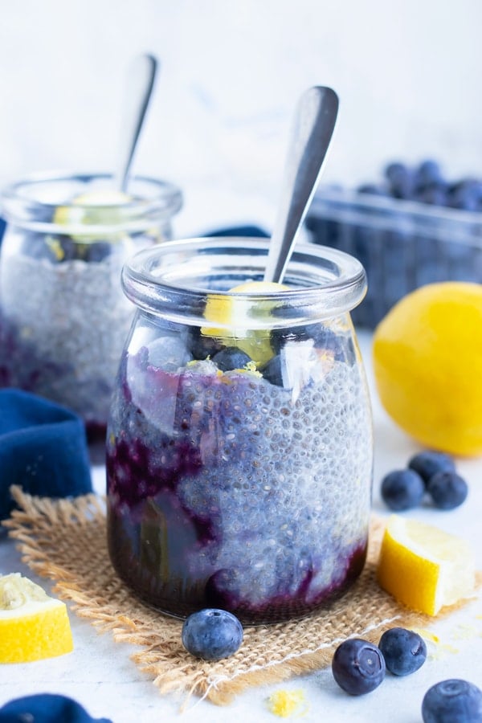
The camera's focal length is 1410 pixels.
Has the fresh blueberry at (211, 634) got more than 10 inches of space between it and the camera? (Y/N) Y
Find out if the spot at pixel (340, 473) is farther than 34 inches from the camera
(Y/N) N
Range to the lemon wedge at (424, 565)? It's about 14.9 inches away.
